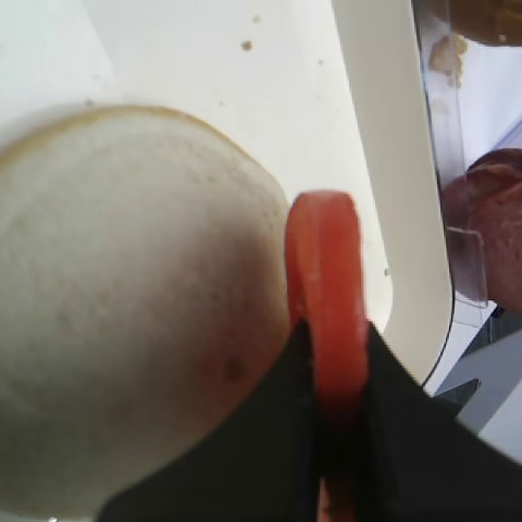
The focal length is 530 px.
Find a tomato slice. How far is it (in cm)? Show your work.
Pixel: (323, 231)
Endpoints: (318, 191), (336, 422)
Apparent span = √((336 - 318)² + (422 - 191)²) = 232 px
Physical span ≈ 4.1 cm
Distance = focal length · physical span / apparent span = 530 · 4.1 / 232 = 9.4 cm
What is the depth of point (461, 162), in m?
0.198
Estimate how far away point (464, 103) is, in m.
0.248
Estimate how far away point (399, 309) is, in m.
0.230
